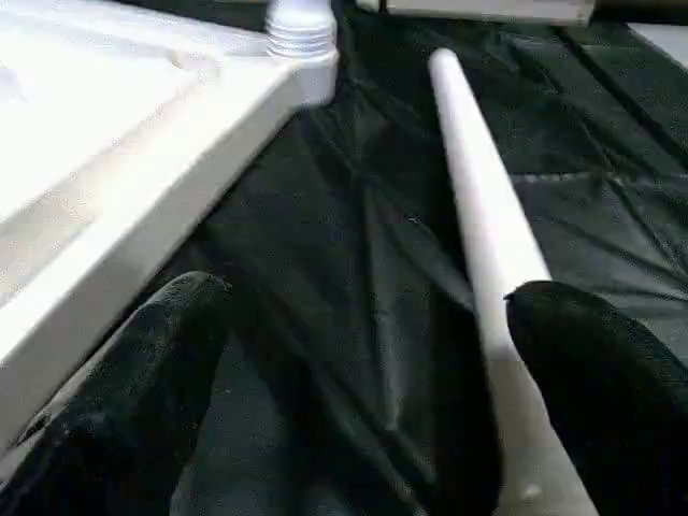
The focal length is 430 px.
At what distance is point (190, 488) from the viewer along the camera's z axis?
0.15 metres

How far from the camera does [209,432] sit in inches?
6.62

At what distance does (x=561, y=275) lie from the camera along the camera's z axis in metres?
0.24

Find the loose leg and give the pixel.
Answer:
(484, 227)

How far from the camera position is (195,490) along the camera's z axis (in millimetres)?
154

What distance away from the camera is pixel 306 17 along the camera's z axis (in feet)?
1.07
